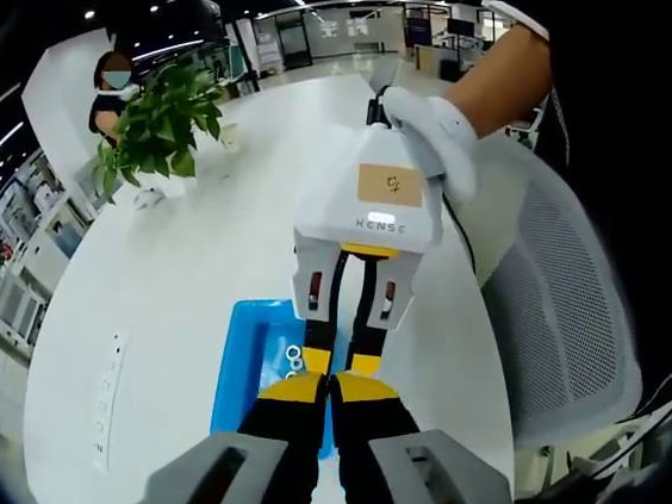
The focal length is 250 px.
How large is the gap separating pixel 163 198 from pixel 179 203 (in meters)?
0.109

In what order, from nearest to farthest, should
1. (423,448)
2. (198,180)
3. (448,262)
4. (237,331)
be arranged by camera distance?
1. (423,448)
2. (237,331)
3. (448,262)
4. (198,180)

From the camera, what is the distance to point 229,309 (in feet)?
1.099

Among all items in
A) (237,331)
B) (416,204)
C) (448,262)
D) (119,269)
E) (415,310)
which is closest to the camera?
(416,204)

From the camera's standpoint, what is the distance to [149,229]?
51.3 centimetres

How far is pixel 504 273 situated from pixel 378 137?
352mm

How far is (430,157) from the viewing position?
0.096 metres

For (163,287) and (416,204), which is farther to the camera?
(163,287)

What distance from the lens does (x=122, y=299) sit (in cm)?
37.5

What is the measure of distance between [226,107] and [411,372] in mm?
1611

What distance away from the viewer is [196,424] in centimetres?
22.4

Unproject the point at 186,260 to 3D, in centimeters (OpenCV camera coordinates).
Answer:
(-28.2, 1.4, 41.6)

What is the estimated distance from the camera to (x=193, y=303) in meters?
0.349

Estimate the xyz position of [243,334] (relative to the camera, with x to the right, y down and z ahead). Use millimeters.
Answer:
(-110, 98, 276)

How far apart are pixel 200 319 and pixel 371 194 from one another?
342 mm

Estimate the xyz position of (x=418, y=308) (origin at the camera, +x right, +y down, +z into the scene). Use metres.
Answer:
(0.105, 0.070, 0.300)

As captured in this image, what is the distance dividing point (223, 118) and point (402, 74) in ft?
15.090

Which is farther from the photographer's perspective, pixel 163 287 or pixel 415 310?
pixel 163 287

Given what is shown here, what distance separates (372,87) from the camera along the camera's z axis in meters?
1.041

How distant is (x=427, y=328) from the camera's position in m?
0.280

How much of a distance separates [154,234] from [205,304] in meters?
0.308

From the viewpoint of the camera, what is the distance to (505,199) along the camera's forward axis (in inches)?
57.14

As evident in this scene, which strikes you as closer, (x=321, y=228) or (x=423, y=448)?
(x=423, y=448)
